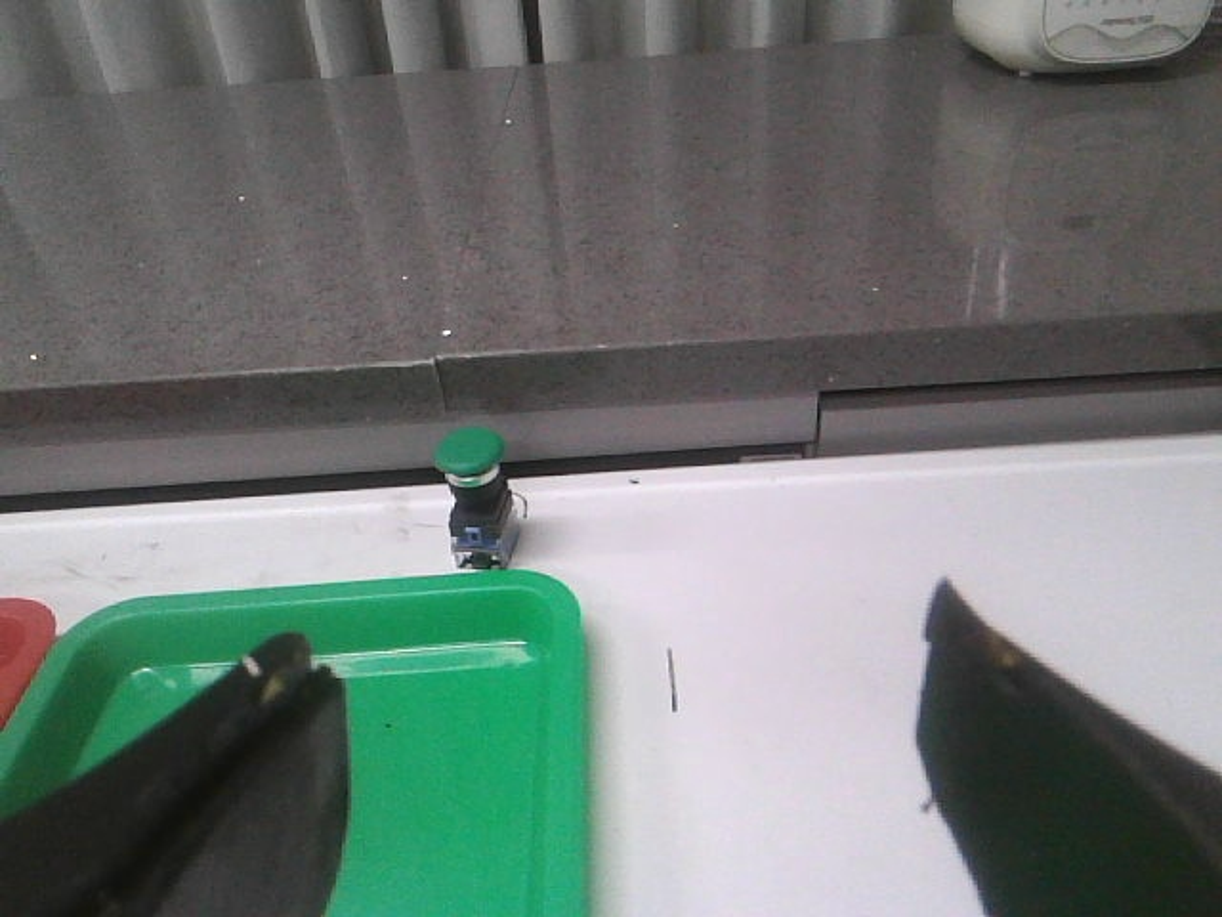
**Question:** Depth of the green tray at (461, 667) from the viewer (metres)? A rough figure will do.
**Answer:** around 0.47 m

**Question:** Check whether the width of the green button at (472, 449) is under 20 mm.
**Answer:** no

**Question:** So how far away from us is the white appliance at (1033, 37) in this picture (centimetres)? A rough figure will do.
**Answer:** around 83 cm

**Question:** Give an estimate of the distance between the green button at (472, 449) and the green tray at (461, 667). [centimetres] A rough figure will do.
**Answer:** around 11 cm

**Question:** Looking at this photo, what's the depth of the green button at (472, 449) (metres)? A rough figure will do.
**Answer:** around 0.50 m

